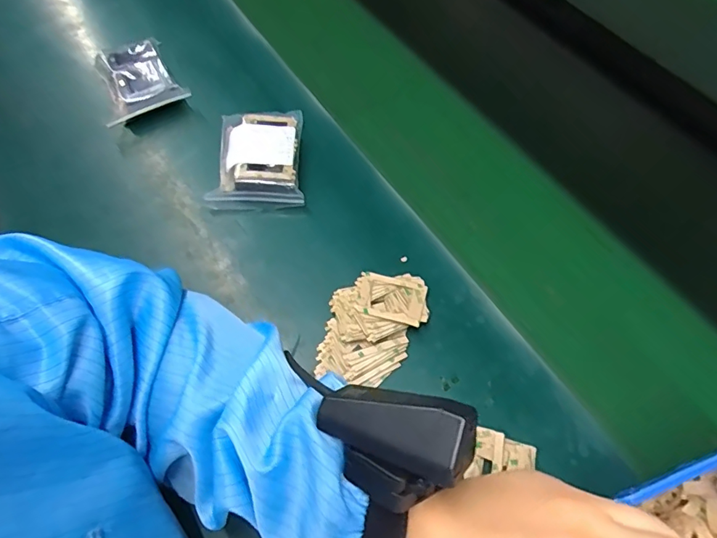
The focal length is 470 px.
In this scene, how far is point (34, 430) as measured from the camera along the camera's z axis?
186 mm

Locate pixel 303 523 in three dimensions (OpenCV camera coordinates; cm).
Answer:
(-2.6, 11.8, 21.6)

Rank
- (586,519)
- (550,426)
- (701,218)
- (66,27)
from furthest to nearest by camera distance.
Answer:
(701,218), (66,27), (550,426), (586,519)

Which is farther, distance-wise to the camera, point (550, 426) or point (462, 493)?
point (550, 426)

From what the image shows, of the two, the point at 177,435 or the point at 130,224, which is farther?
the point at 130,224

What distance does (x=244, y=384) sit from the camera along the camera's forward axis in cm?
24.3

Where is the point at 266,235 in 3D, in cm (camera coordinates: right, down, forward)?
(-8.6, -3.1, 42.5)

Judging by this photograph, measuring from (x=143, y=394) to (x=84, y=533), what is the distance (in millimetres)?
75

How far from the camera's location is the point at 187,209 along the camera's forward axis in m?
0.439

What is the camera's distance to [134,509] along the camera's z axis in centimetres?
22.8

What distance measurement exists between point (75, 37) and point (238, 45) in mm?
259

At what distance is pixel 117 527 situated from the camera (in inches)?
8.49

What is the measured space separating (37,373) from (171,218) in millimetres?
249

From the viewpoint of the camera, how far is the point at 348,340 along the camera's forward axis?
0.369 meters

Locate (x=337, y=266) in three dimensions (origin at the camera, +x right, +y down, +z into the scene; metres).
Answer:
(-0.019, -0.002, 0.412)

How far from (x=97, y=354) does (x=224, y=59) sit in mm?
371

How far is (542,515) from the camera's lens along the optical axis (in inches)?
7.87

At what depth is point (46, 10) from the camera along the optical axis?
1.847 feet

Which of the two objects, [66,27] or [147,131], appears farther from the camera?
[66,27]

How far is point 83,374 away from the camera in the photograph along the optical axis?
230 millimetres

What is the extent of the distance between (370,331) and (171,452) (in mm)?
171

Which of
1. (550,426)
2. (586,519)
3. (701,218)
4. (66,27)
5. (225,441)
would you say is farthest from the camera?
(701,218)

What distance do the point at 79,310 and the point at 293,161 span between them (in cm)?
24.7
